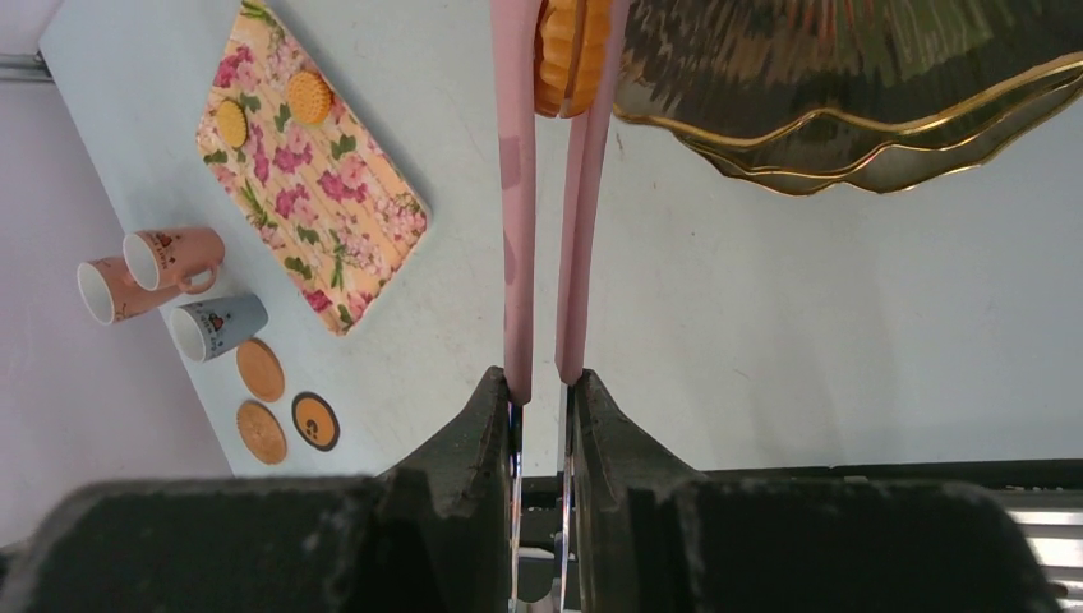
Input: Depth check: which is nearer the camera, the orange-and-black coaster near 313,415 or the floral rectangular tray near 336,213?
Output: the floral rectangular tray
